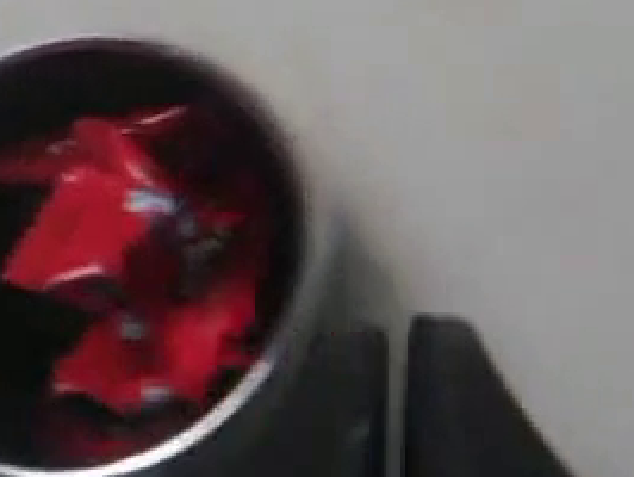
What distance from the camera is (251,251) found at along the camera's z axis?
0.207 m

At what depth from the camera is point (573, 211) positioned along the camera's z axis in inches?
10.02

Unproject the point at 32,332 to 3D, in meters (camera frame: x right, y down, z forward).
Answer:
(-0.052, 0.017, 0.225)

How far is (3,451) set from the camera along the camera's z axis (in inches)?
7.23

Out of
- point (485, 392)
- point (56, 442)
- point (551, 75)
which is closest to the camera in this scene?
point (485, 392)

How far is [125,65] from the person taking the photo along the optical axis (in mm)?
189

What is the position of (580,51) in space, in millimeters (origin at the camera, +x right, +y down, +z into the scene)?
(58, -41, 253)

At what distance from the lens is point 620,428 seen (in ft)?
0.839

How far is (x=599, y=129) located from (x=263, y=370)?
111mm

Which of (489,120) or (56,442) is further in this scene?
(489,120)

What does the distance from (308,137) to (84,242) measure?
72 mm

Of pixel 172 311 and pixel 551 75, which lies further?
pixel 551 75

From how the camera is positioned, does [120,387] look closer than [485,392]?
No

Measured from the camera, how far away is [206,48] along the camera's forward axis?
0.836 feet

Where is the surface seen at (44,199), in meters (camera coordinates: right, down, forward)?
(-0.048, -0.007, 0.211)

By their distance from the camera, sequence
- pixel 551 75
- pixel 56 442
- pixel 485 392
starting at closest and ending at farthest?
pixel 485 392, pixel 56 442, pixel 551 75

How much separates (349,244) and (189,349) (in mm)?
62

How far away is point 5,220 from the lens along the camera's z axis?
216 millimetres

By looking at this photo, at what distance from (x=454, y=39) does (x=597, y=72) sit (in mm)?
33

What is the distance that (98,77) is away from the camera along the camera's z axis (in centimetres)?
19.4

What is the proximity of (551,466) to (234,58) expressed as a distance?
6.99 inches

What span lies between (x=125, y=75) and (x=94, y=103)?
13 mm

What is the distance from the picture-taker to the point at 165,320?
0.674ft
